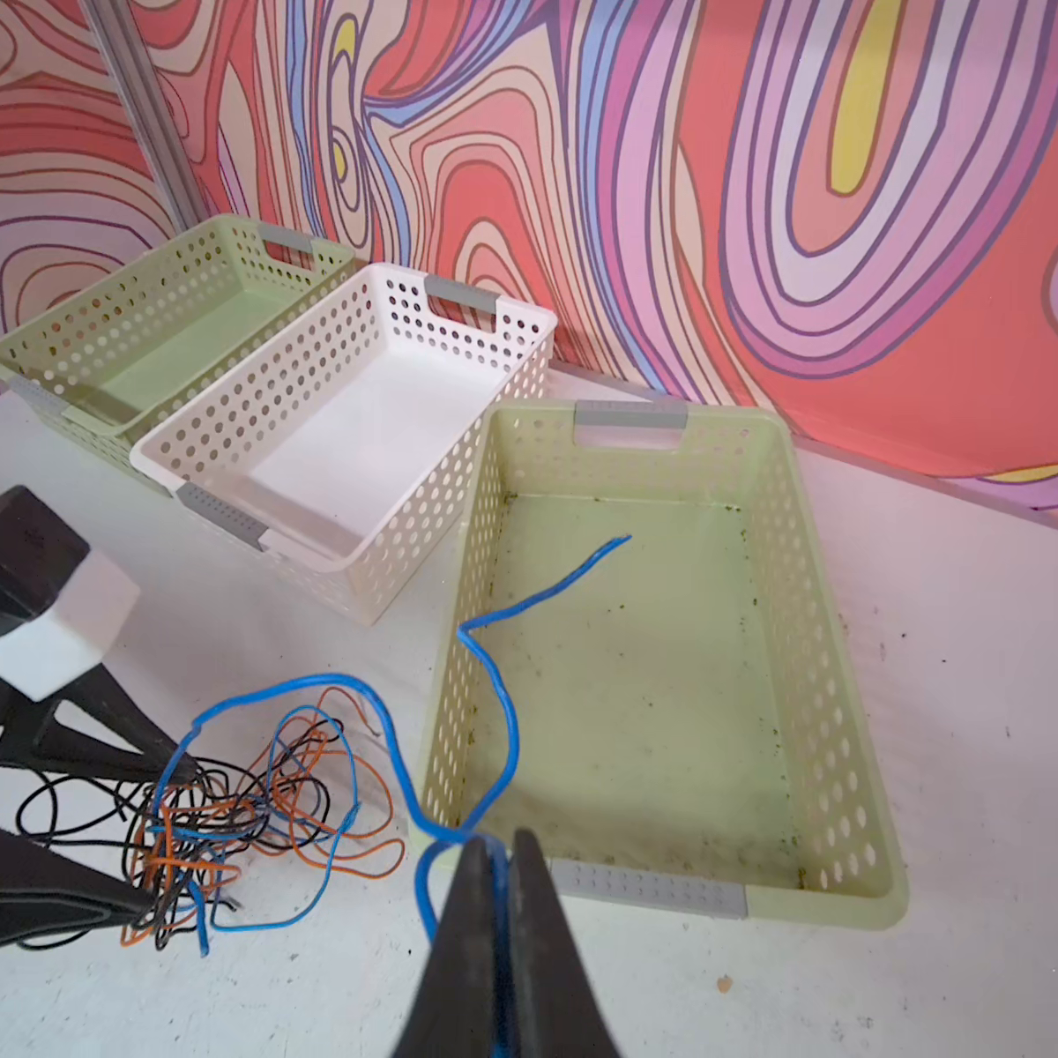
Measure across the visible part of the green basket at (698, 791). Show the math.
Actual size ≈ 29.5 cm
Opposite edges: (656, 905), (699, 407)
Apparent size = sqrt((699 - 656)^2 + (905 - 407)^2) = 500 px
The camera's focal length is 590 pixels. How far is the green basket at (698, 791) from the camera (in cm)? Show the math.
Depth = focal length * actual size / apparent size = 590 * 29.5 / 500 = 34.8 cm
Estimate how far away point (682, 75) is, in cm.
42.8
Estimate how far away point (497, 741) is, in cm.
36.7
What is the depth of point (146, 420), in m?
0.461
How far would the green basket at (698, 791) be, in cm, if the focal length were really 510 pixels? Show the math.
Depth = focal length * actual size / apparent size = 510 * 29.5 / 500 = 30.1 cm
